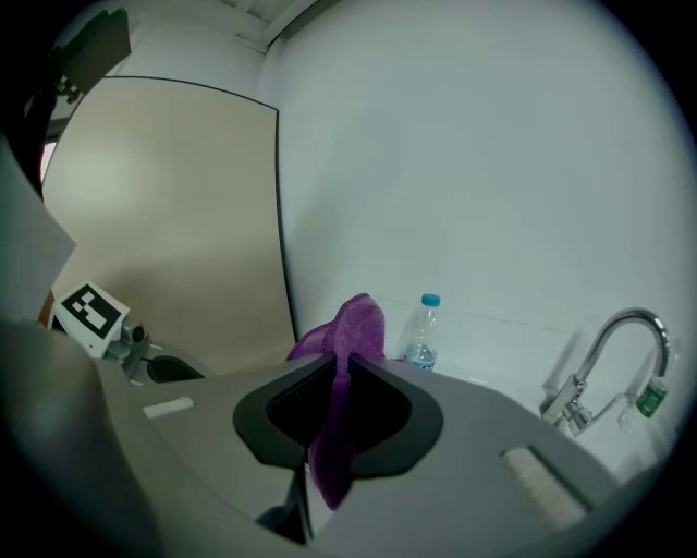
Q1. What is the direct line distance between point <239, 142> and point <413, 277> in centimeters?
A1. Approximately 80.6 centimeters.

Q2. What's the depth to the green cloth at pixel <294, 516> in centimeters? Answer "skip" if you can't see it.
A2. skip

